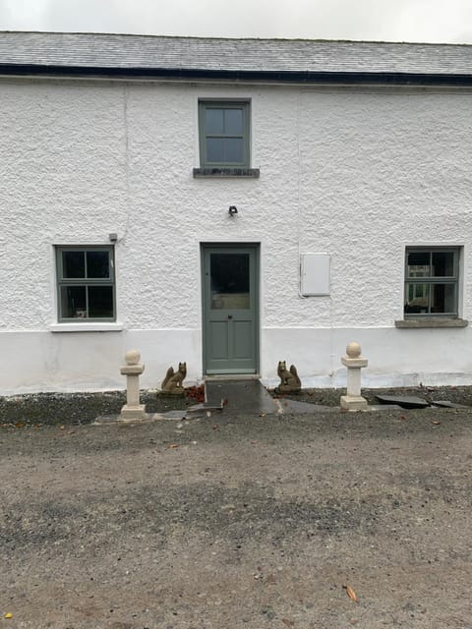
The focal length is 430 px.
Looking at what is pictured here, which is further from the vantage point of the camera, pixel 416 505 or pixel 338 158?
pixel 338 158

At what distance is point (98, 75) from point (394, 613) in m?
8.01

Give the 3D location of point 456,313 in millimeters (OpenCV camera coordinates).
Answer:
(4107, -27, 8031)

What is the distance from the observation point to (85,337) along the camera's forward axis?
7473 mm

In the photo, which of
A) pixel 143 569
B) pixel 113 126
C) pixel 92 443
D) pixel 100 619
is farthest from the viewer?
pixel 113 126

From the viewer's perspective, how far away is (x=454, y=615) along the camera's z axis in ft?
7.67

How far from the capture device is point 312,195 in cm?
763

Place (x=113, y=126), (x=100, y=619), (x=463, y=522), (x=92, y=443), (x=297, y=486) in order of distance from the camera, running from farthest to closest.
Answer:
(x=113, y=126), (x=92, y=443), (x=297, y=486), (x=463, y=522), (x=100, y=619)

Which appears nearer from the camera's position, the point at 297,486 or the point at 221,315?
the point at 297,486

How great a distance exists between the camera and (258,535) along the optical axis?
3.14m

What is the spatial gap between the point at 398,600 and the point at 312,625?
561 millimetres

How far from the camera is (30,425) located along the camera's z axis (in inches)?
236

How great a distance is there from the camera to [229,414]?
608 centimetres

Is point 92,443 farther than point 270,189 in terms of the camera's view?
No

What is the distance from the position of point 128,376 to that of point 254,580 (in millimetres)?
3842

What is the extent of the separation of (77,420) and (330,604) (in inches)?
184

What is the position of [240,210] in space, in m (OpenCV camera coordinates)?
(0.08, -1.81, 7.54)

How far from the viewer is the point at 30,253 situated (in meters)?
7.36

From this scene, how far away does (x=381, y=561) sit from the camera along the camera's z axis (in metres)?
2.83

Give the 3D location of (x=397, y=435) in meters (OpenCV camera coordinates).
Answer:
(1.95, 1.47, 5.21)

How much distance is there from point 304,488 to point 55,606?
215 centimetres

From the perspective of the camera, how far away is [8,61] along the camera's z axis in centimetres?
721

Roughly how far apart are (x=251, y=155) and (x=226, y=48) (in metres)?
2.84
